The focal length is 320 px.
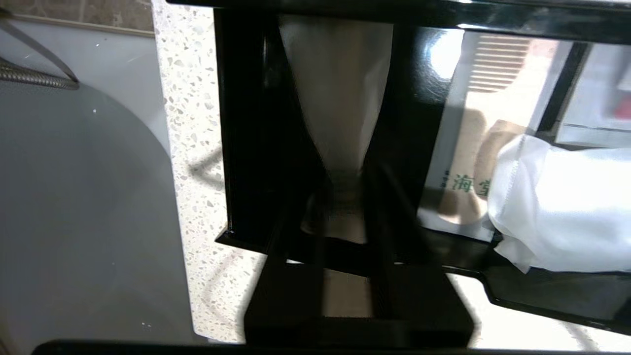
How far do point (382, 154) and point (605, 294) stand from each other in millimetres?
115

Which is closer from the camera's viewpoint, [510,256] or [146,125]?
[510,256]

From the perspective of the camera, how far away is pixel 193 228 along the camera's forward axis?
0.233 m

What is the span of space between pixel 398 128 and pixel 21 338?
1.319 meters

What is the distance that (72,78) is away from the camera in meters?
0.457

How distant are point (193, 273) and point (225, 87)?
173 mm

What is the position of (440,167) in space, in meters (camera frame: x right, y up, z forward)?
(0.059, 0.007, 0.155)

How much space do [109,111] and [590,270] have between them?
1.896ft

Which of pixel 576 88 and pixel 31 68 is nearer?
pixel 576 88

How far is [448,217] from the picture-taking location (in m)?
0.166

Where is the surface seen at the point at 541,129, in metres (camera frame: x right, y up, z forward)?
(0.095, 0.022, 0.137)

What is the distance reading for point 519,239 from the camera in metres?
0.138

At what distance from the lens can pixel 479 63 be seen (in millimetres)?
132

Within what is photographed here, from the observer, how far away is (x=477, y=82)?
0.442ft

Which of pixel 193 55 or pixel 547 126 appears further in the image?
pixel 193 55

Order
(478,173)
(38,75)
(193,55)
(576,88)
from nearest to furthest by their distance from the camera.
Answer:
(576,88) → (478,173) → (193,55) → (38,75)

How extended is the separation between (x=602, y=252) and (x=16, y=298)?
1206 millimetres

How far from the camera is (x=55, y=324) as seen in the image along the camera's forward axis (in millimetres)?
887

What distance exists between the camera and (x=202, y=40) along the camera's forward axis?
0.168 metres

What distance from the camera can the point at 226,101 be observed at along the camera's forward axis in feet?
0.466

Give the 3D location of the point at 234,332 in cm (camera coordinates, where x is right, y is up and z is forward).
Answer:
(-7.2, -13.0, 27.6)

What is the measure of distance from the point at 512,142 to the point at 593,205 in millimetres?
43

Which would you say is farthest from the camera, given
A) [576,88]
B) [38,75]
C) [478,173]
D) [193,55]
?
[38,75]
